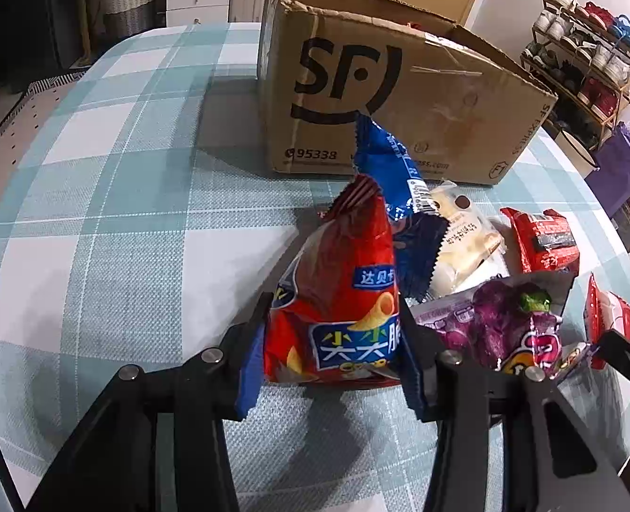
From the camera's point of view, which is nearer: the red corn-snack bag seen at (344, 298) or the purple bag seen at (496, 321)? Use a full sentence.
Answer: Weighing the red corn-snack bag seen at (344, 298) against the purple bag seen at (496, 321) for camera distance, the nearer is the red corn-snack bag.
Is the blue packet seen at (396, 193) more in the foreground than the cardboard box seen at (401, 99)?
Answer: Yes
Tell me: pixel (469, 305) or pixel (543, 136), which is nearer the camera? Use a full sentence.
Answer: Measured from the camera, the closer of pixel (469, 305) and pixel (543, 136) is pixel (469, 305).
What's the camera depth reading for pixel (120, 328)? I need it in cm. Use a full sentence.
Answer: From where the picture was taken, pixel (120, 328) is about 11.8 centimetres away.
